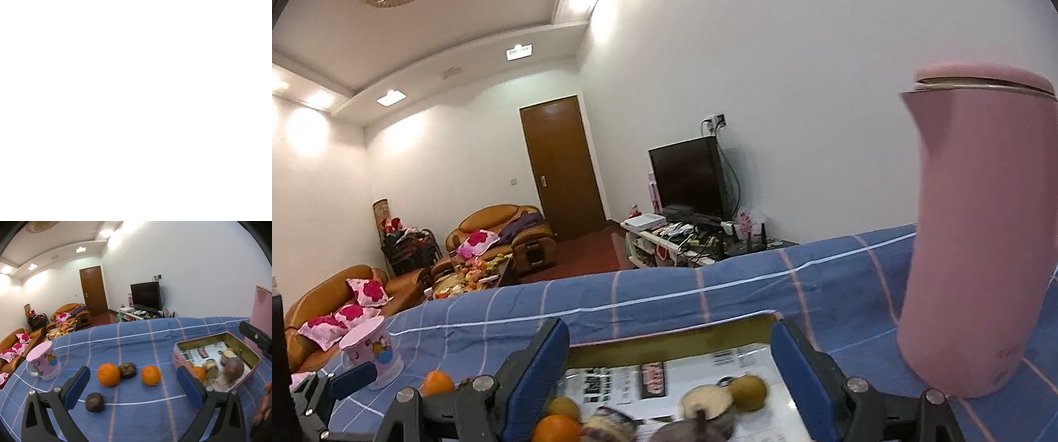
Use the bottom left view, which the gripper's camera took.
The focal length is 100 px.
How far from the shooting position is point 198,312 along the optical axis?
108.0 cm

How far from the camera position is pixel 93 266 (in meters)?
3.323

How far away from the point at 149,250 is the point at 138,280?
2.285ft

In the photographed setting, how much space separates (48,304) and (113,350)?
435.5 cm

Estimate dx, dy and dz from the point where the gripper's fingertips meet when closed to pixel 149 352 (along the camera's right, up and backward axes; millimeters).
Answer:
(42, -4, -129)

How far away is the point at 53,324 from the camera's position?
235.1 cm

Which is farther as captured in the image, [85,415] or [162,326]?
[162,326]

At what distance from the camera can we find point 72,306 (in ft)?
10.460

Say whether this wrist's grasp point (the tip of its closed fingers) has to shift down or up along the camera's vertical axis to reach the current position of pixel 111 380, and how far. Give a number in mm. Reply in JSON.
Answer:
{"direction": "down", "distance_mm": 45}

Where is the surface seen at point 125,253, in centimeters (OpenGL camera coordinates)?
(-18.3, 201.4, -188.9)

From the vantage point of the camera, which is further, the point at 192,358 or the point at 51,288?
the point at 51,288

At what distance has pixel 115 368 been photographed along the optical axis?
190 millimetres

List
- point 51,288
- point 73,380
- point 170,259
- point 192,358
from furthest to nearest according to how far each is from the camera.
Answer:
point 51,288 > point 170,259 > point 192,358 > point 73,380

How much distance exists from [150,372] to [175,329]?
155mm

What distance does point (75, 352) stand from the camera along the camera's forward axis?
0.961 ft

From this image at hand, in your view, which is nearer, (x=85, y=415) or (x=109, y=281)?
(x=85, y=415)

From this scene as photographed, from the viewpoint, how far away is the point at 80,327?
2930mm

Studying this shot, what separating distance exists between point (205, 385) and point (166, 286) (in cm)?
153.2

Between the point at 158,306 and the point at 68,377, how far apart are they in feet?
4.975

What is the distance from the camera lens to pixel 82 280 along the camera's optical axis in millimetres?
3342

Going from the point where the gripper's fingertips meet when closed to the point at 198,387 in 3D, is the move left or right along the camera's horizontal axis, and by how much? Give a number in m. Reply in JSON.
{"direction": "right", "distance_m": 0.052}

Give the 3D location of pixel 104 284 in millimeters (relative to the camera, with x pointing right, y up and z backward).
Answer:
(-1190, 2217, -3879)

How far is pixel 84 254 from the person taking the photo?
2892mm

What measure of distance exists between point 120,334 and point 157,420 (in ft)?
0.755

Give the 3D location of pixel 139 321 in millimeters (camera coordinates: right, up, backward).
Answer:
(20, 46, -308)

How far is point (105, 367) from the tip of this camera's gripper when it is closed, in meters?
0.082

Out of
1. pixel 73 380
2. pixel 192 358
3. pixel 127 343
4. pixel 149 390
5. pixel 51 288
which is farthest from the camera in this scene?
pixel 51 288
